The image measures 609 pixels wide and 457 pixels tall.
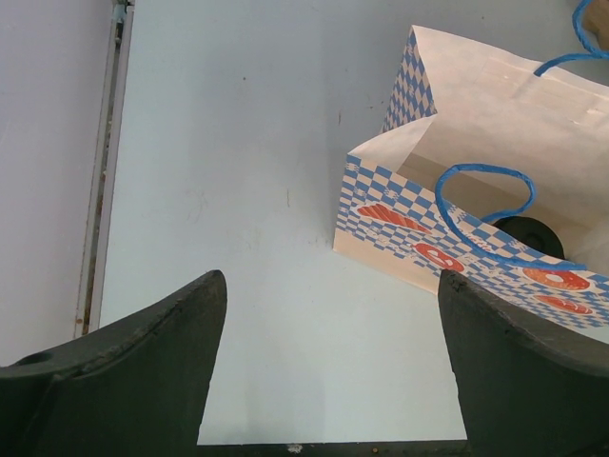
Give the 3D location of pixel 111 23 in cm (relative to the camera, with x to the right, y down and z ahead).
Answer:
(-31.3, -33.5, 68.9)

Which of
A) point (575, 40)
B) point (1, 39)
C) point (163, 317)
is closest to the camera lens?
point (163, 317)

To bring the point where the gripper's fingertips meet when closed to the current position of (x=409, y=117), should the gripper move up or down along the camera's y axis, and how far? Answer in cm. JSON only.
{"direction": "up", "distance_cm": 11.6}

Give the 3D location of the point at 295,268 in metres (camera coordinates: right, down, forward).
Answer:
(-0.011, 0.053, 0.551)

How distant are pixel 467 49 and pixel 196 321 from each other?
0.304 meters

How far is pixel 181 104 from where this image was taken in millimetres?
614

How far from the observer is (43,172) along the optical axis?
0.541 meters

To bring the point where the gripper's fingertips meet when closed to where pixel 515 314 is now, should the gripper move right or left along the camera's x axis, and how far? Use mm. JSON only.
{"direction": "right", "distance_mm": 41}

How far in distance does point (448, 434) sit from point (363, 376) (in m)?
0.127

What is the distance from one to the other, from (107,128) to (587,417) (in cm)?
70.3

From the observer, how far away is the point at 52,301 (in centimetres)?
55.6

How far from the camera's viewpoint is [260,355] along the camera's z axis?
52.9 cm

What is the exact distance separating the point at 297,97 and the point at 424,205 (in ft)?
1.220

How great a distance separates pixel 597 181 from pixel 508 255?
19.6 centimetres

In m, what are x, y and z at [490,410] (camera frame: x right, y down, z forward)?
(0.046, 0.045, 0.097)

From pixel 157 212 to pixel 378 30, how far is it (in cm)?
42.7

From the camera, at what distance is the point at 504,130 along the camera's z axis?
1.283 feet

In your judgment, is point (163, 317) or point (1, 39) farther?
point (1, 39)

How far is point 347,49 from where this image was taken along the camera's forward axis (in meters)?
0.620

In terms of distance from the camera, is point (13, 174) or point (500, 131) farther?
point (13, 174)

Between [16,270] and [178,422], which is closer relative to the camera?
[178,422]

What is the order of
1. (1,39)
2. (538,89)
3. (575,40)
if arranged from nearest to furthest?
(538,89) → (1,39) → (575,40)

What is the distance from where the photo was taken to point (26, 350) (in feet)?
1.678

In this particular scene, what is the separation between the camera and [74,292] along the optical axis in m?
0.601

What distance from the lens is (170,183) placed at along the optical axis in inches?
23.14

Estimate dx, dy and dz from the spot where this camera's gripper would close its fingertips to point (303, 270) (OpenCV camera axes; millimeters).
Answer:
(-11, 38, 400)

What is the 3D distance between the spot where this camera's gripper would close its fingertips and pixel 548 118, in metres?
0.314
